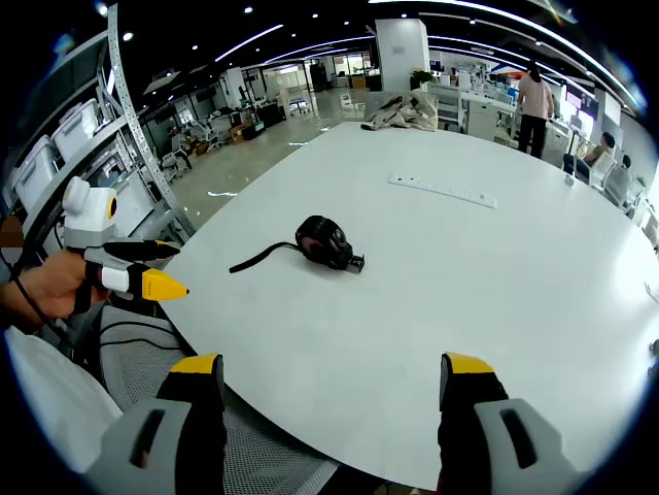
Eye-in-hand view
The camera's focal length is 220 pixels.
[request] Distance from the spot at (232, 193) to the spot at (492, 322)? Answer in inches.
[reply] 106.4 inches
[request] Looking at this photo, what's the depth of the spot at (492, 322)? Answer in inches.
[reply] 10.4 inches
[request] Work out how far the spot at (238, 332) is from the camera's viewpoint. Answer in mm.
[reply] 326 millimeters
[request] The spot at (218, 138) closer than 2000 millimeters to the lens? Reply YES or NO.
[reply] NO
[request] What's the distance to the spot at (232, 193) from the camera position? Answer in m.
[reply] 2.362 meters
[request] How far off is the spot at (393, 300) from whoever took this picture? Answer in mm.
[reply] 326 millimeters
